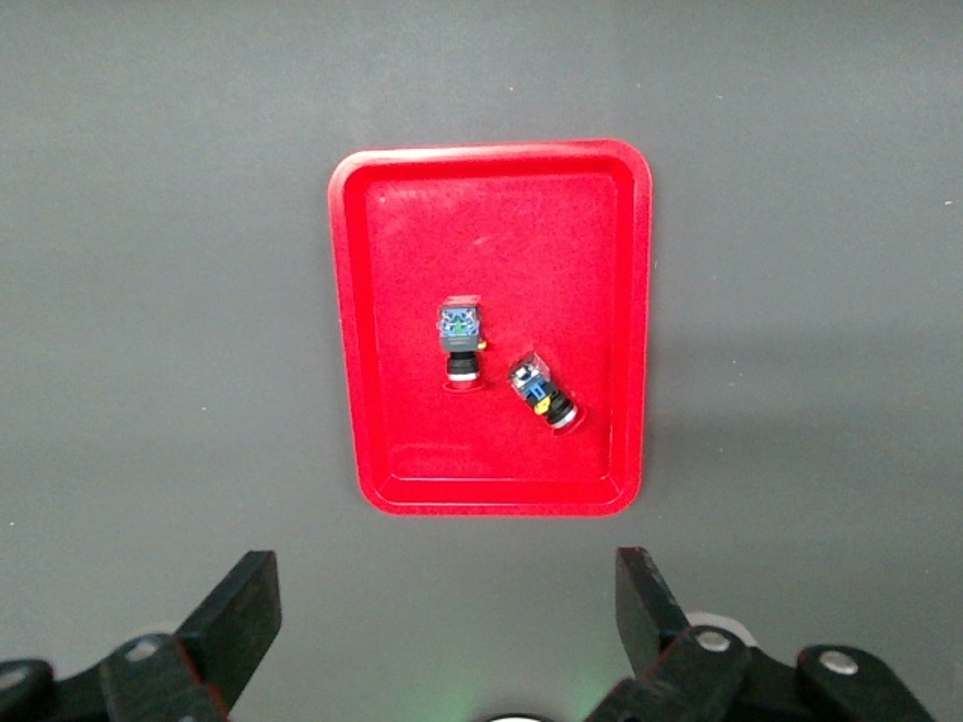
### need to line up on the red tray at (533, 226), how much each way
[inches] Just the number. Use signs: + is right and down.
[2.0, -6.1]

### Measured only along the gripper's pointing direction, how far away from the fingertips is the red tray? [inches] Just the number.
14.0

